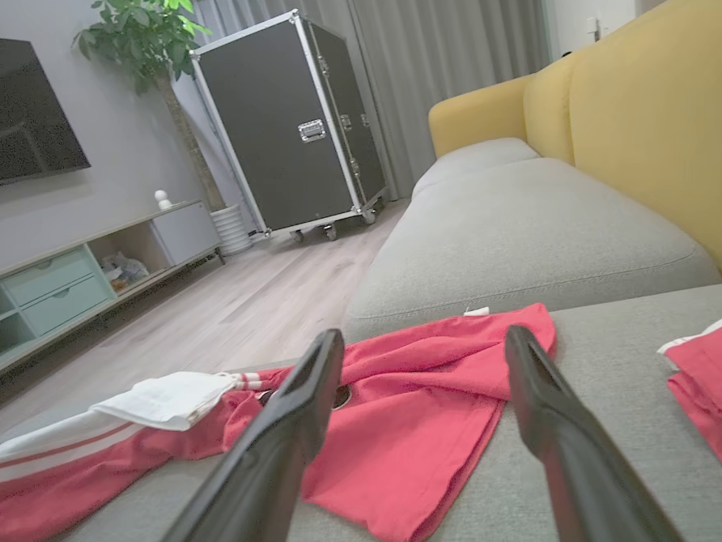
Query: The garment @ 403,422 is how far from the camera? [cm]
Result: 25.9cm
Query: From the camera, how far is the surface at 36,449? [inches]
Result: 12.0in
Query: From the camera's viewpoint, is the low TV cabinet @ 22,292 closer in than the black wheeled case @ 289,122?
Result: yes
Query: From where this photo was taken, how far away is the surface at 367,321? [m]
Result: 0.614m
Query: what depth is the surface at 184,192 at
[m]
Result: 3.406m
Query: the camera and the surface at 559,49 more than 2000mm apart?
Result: yes
